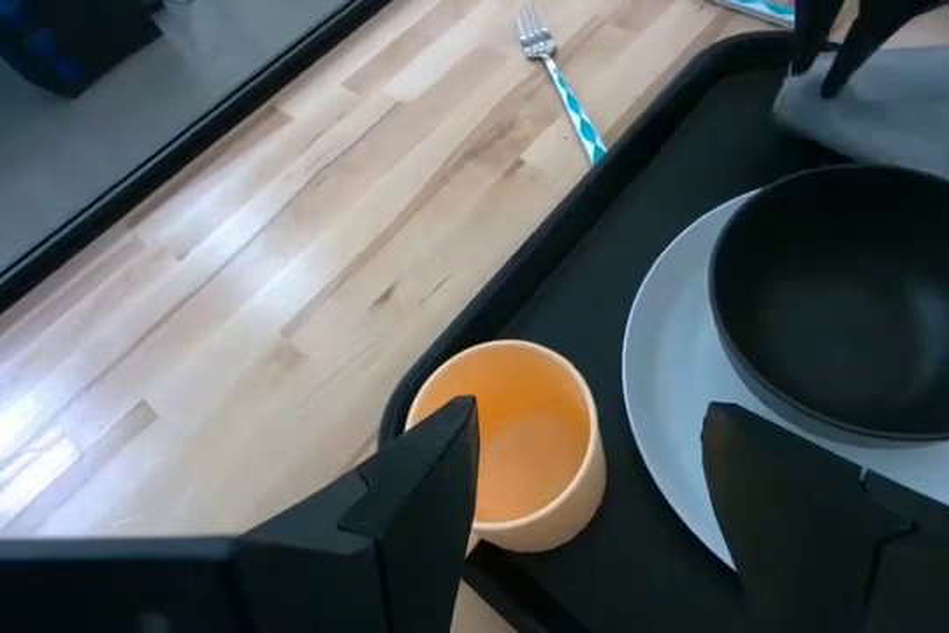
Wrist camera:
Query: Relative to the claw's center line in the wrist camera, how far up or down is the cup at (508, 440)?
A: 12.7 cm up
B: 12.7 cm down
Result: B
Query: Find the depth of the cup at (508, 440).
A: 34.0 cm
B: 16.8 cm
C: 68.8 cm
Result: A
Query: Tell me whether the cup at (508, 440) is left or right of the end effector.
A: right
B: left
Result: B
